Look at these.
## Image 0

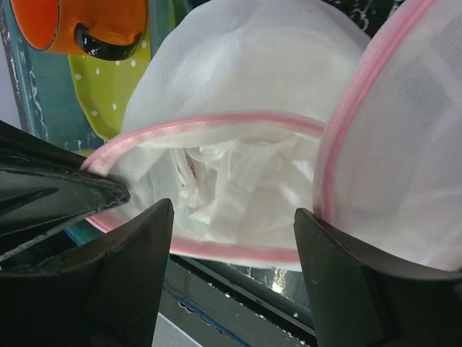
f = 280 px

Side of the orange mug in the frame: left.
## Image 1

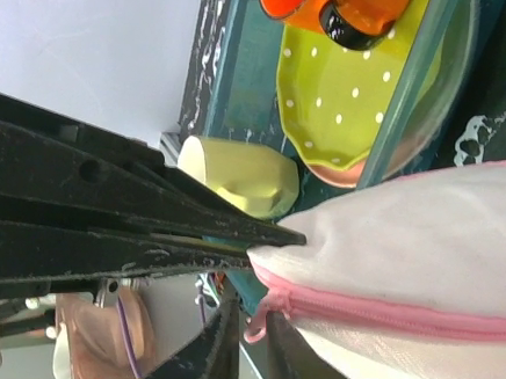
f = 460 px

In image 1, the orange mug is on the right.
